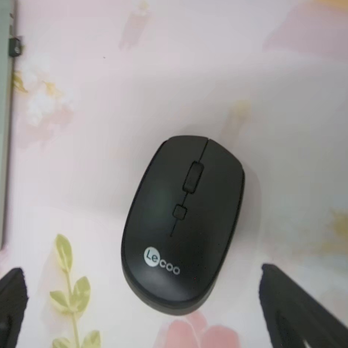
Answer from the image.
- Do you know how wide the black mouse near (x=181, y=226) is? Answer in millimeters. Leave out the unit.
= 57
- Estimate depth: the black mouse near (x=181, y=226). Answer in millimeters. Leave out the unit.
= 133
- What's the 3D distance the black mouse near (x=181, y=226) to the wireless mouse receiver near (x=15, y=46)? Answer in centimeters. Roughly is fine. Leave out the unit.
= 19
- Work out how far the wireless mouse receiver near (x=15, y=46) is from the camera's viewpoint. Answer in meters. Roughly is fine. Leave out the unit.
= 0.21
